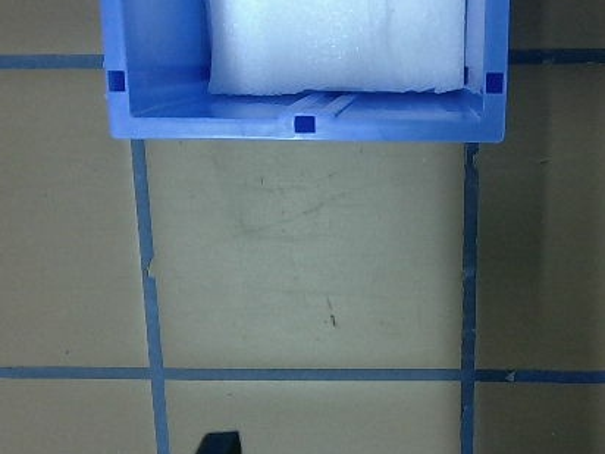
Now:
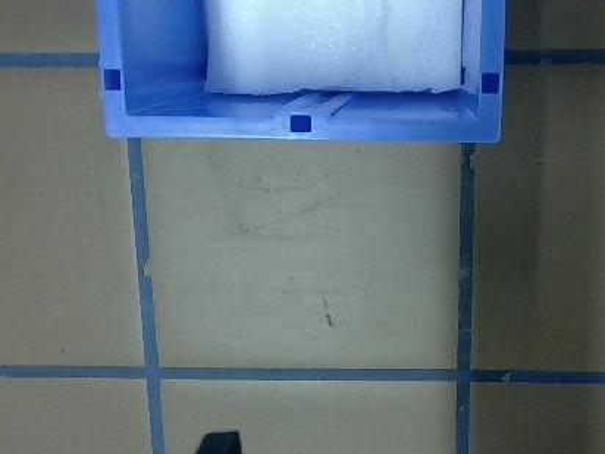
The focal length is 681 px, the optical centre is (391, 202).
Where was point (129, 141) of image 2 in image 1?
[133, 143]
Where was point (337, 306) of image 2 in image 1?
[340, 306]
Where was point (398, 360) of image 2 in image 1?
[402, 360]
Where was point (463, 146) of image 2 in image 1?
[466, 146]
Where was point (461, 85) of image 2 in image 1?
[465, 85]
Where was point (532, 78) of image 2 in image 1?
[535, 78]
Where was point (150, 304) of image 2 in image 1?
[154, 305]
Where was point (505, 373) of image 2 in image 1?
[510, 373]
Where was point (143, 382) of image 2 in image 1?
[147, 383]
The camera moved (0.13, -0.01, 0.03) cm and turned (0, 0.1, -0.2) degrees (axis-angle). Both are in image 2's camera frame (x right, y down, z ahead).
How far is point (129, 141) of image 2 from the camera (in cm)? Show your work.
Same point in image 1: (133, 143)
Lens distortion: small
With the camera's turn undone = (133, 143) rotated by (0, -0.1, 0.2) degrees = (132, 142)
Shift in x = 132 − 129 = 3 px, too small to triangulate
Depth by eye ≈ 49.0 cm
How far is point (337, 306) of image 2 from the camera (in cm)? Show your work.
Same point in image 1: (340, 306)
Lens distortion: small
With the camera's turn undone = (340, 306) rotated by (0, -0.1, 0.2) degrees = (338, 306)
Shift in x = 338 − 337 = 1 px, too small to triangulate
Depth by eye ≈ 51.2 cm
